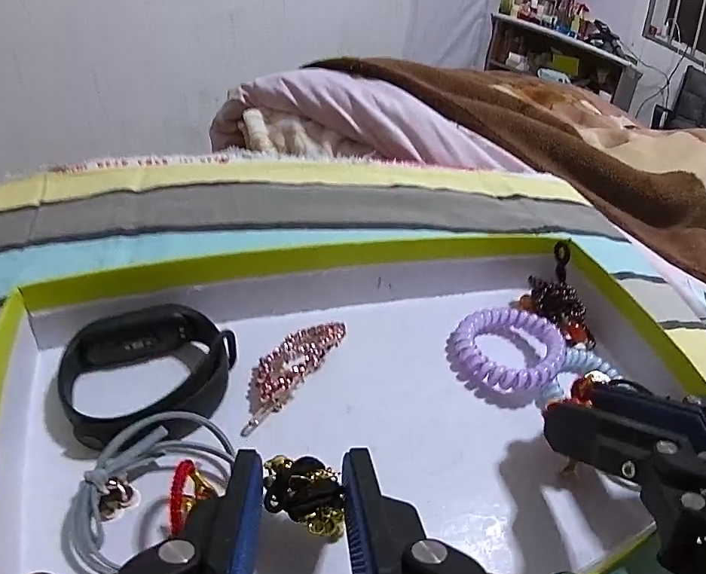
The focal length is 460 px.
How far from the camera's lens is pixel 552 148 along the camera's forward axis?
1.912 ft

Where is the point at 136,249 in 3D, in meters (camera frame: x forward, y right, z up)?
(0.223, -0.112, 0.022)

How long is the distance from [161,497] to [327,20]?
1552mm

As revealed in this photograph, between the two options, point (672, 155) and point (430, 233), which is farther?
point (672, 155)

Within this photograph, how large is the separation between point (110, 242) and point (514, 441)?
0.721 ft

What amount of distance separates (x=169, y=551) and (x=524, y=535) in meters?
0.118

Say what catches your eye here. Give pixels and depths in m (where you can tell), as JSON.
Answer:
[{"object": "small red cord ring", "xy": [185, 491]}, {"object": "black fitness band", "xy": [144, 370]}, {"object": "pink beaded hair clip", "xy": [296, 362], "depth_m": 0.173}, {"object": "grey hair tie", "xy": [125, 488]}]

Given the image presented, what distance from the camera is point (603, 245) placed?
318 mm

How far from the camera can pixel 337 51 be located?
145.6cm

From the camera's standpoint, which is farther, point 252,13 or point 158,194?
point 252,13

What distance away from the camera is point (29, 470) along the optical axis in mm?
117

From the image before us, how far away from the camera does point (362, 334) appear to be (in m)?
0.198

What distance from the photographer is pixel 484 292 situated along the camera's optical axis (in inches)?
9.39

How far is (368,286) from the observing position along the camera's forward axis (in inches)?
8.29

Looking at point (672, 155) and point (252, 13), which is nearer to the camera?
point (672, 155)

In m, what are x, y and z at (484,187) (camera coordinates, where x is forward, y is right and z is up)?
(0.361, 0.107, 0.082)

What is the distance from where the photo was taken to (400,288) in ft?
0.715

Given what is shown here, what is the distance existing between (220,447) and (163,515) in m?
0.031
